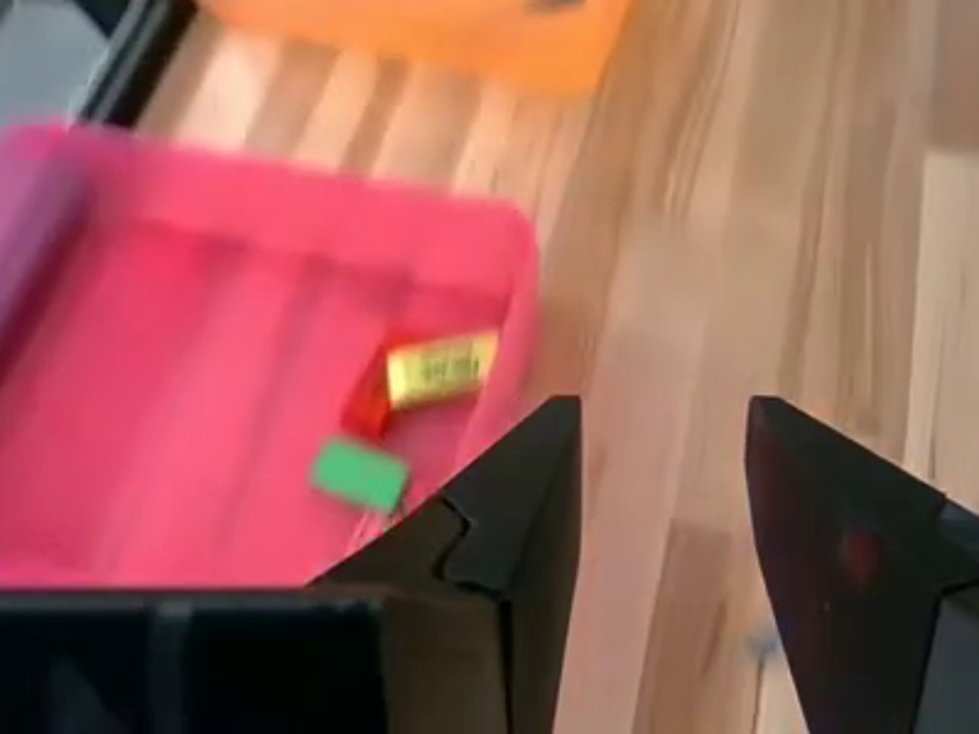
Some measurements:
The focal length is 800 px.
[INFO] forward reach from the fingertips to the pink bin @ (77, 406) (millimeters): 231
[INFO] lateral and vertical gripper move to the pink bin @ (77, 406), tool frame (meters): 0.257 left, then 0.117 down
